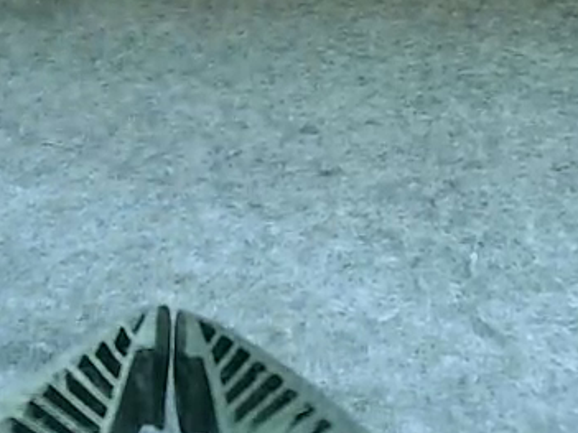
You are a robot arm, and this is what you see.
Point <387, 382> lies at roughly 22.4 centimeters from the camera.
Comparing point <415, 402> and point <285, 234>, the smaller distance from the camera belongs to point <415, 402>.
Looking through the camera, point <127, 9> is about 38.3 centimeters away.
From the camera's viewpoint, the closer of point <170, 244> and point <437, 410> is point <437, 410>.
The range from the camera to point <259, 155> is 29.6 centimeters.
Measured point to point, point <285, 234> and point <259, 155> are 4.4 centimeters apart.
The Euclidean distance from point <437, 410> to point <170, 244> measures 10.7 centimeters.
